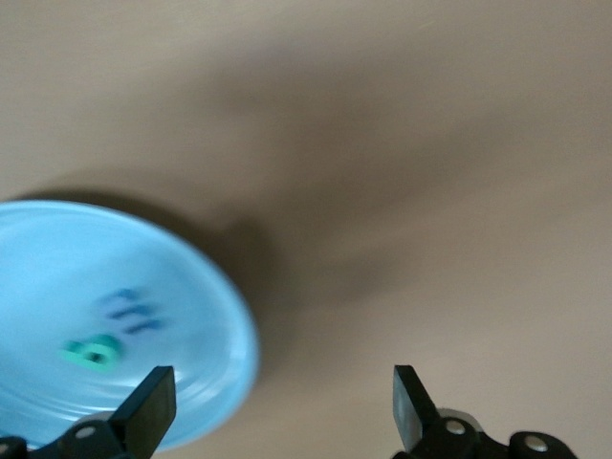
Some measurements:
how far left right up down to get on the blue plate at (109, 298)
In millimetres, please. Left 111 millimeters and up 17 millimeters.
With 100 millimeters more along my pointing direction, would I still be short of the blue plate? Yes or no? No.
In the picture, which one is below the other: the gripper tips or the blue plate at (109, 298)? The gripper tips.
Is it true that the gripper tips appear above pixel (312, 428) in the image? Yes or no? Yes.
